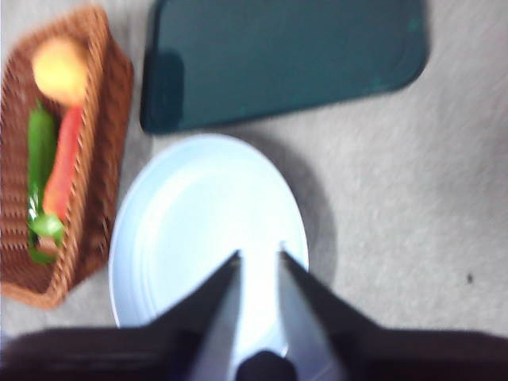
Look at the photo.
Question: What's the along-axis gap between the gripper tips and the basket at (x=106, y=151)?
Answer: 9 in.

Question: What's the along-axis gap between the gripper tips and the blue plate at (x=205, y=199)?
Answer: 7 in.

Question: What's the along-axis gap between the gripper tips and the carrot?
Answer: 10 in.

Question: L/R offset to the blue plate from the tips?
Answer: 2 in to the left.

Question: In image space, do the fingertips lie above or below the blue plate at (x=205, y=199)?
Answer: Below.

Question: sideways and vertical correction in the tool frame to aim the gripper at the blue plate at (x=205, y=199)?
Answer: 2 in to the left, 2 in down.

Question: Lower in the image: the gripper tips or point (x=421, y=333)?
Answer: Point (x=421, y=333).

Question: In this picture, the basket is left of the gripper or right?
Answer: Left.

